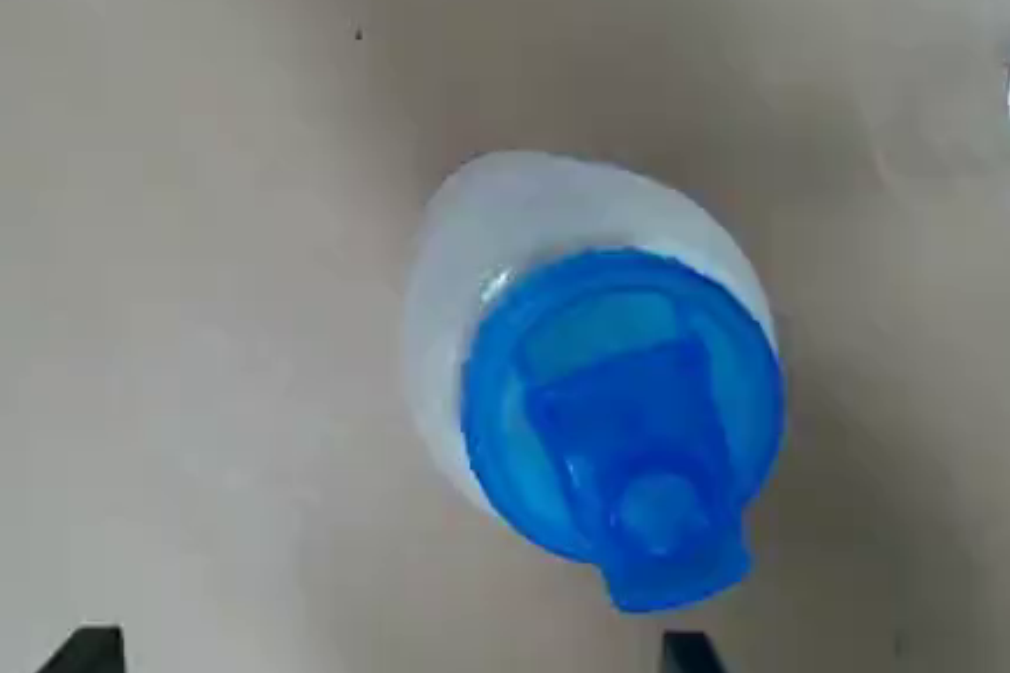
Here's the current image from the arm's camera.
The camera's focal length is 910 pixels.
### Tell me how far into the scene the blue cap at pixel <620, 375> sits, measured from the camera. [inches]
About 6.5in from the camera.

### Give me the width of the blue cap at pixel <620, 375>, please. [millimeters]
61mm wide.

